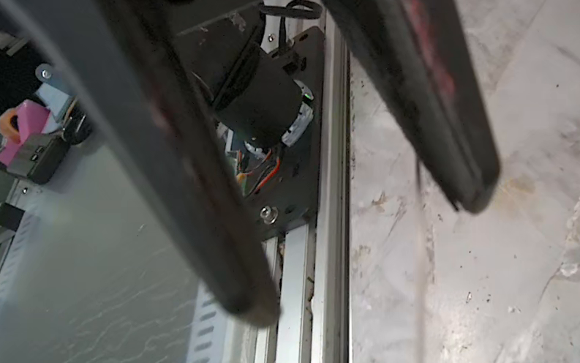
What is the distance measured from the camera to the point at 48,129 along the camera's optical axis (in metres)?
0.829

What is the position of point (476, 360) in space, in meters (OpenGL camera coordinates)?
(0.095, -0.086, -0.234)

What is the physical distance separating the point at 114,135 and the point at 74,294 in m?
0.534

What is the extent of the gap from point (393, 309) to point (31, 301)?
1.509 feet

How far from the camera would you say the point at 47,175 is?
744 mm

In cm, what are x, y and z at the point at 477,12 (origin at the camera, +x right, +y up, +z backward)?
(14.1, 11.9, -35.4)

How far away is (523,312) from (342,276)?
0.127 meters

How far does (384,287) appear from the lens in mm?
296

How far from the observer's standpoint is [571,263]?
221 millimetres

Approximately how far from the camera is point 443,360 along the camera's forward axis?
0.247 m

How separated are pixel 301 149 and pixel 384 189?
9.1cm

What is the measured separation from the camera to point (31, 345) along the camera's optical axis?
557mm

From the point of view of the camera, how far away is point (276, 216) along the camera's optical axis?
0.385 metres

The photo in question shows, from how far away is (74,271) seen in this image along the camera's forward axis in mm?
575

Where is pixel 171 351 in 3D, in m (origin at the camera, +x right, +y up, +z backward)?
(-0.084, -0.123, -0.403)

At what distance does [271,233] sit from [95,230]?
10.83 inches

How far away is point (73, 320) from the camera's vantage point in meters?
0.526
